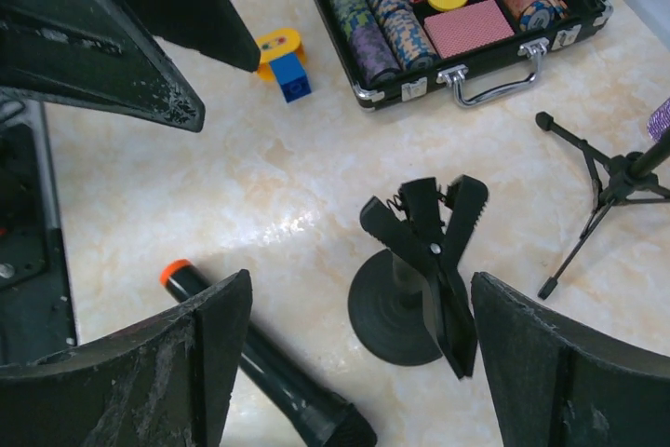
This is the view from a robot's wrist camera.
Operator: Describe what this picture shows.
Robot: Black gripper fingers reach over a light, marbled surface holding a black clamp-like holder on a round base, a black flashlight-like cylinder with an orange end, a small black tripod, blue and yellow toy-like pieces, and an open case of poker chips and cards.
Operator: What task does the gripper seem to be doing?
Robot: It seems to be reaching toward the black clamp-like holder on the round base, though the exact task isn't clear.
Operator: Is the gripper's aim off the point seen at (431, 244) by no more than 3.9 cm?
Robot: Yep.
